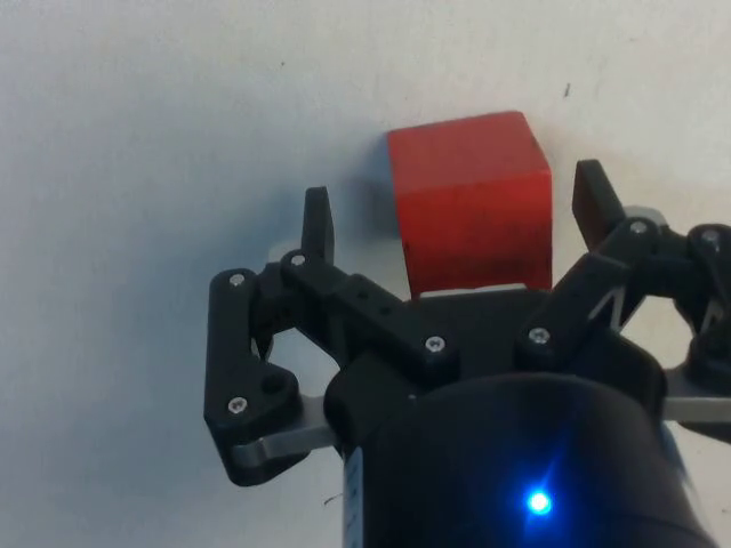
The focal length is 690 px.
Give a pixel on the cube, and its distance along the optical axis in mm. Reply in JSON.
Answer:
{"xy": [471, 203], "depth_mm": 218}

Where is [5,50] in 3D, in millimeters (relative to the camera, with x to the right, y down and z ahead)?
(-127, -83, 245)

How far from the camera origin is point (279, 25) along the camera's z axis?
24.2cm

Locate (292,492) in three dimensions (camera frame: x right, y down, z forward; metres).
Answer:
(-0.042, 0.115, 0.389)

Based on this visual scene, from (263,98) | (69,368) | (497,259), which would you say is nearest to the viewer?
(497,259)

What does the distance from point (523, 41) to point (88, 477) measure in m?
0.309

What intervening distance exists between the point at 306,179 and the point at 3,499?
0.262 m

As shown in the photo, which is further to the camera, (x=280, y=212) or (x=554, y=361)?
(x=280, y=212)

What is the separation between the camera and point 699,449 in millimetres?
378

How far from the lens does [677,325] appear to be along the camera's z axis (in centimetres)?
32.8

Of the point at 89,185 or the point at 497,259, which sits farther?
the point at 89,185

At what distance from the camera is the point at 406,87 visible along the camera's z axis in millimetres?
256

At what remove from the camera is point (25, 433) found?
35.7cm

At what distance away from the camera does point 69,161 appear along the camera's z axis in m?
0.270

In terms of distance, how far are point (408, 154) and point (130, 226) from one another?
0.404 feet

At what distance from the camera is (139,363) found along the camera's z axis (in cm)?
33.2

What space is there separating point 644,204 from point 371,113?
0.391ft

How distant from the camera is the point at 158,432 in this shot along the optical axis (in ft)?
1.178
